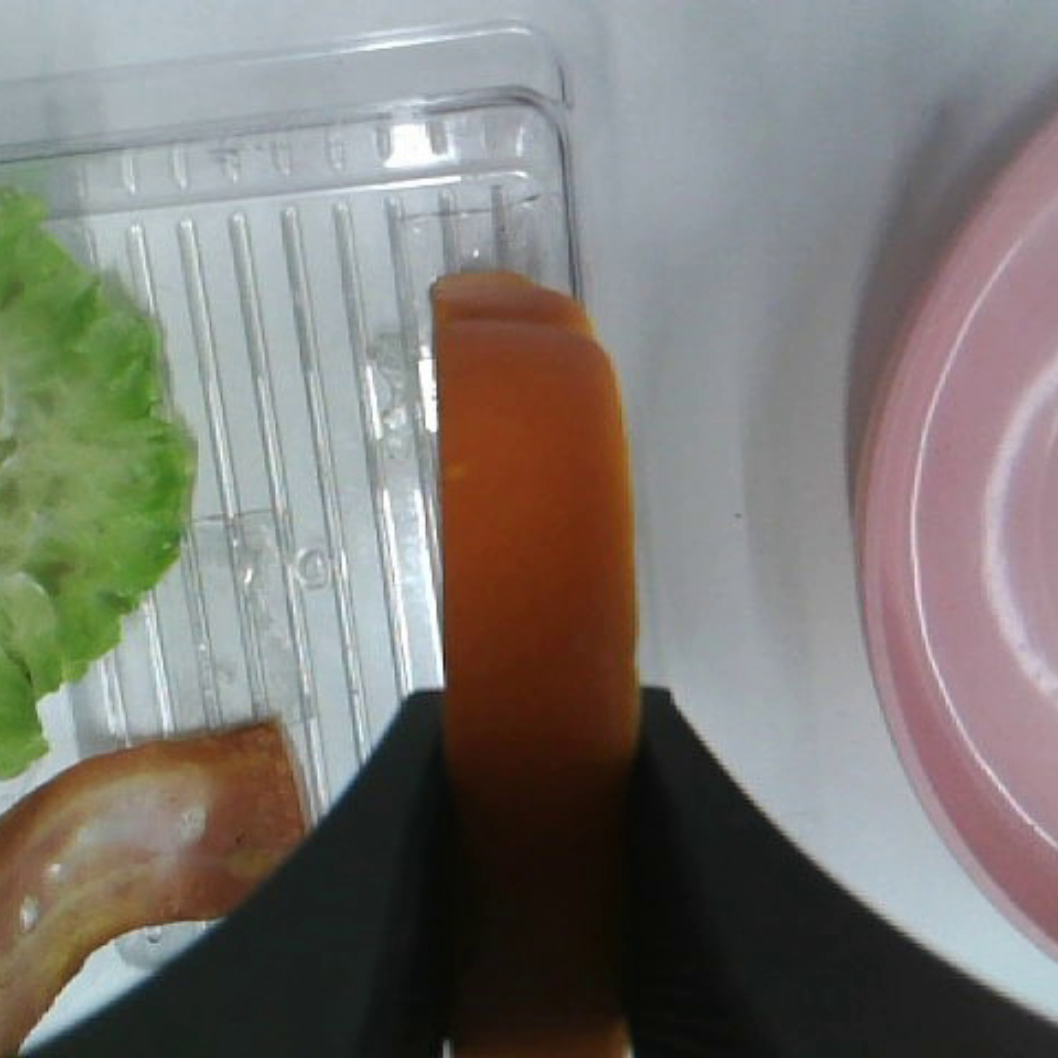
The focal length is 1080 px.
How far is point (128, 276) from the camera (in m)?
0.233
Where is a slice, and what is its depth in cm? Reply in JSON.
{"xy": [536, 474], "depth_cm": 9.7}
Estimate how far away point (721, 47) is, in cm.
21.8
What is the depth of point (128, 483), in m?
0.232
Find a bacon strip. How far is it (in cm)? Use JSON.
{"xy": [148, 836], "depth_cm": 24.8}
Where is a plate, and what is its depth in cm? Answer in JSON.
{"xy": [1050, 497], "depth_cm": 22.3}
